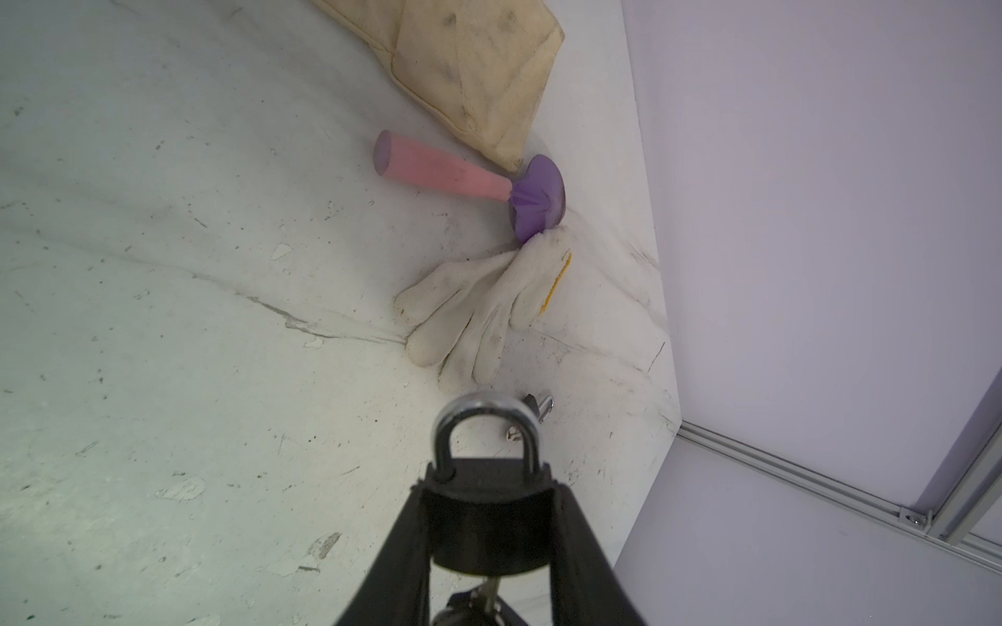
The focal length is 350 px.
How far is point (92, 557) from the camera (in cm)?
16.8
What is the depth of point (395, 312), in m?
0.256
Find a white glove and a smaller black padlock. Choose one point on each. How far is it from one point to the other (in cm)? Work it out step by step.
White glove: pixel (475, 296), depth ≈ 28.8 cm
Smaller black padlock: pixel (488, 498), depth ≈ 8.2 cm
Gap across the image ≈ 5.2 cm
Depth gap = 28.8 - 8.2 = 20.6 cm
Straight-line distance = √(gap across the image² + depth gap²) = √(5.2² + 20.6²) = 21.2 cm
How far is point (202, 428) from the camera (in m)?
0.189
